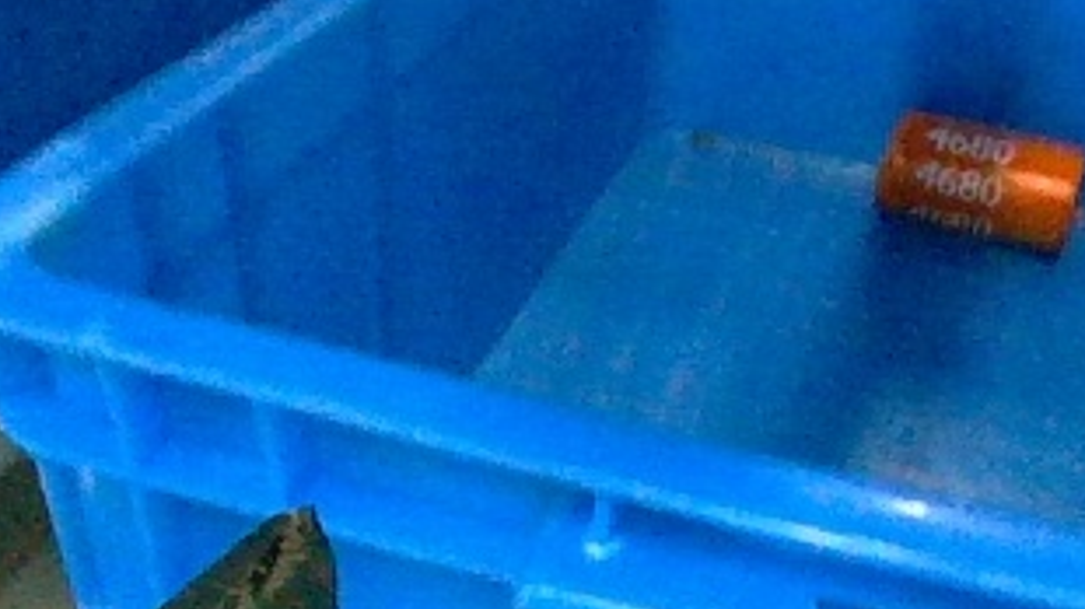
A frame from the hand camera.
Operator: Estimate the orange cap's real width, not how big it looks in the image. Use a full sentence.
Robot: From the image, the width of the orange cap is estimated at 4.4 cm.
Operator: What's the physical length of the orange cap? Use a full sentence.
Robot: Measured end to end, the orange cap is approximately 7.8 cm.
